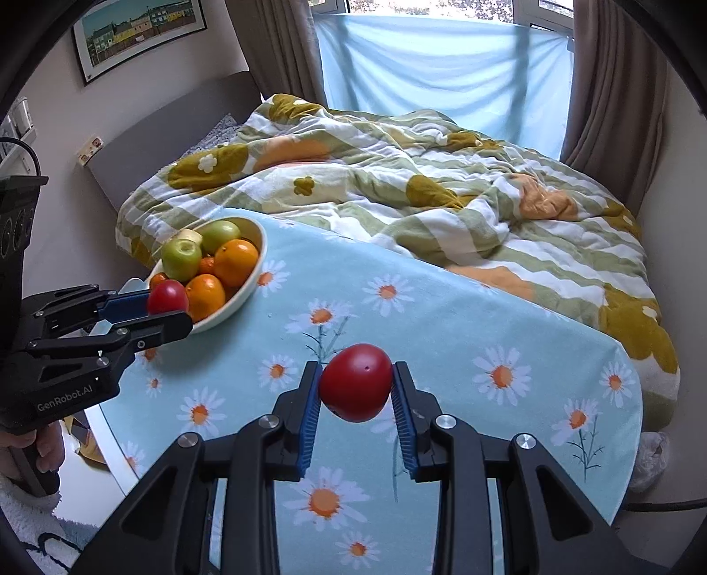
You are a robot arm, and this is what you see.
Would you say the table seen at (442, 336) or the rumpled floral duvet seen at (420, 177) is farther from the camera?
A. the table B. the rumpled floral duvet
B
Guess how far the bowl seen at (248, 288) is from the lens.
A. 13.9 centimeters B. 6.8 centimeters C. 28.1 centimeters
C
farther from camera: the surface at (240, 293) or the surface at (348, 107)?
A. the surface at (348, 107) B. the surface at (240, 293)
A
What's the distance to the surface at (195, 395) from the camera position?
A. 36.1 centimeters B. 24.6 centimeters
B
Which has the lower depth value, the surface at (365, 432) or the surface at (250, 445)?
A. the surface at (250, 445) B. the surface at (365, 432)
A
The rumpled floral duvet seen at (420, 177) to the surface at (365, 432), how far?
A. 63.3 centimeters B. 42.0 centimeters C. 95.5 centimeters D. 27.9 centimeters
A
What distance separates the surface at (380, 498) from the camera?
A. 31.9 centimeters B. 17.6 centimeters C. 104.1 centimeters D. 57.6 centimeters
B
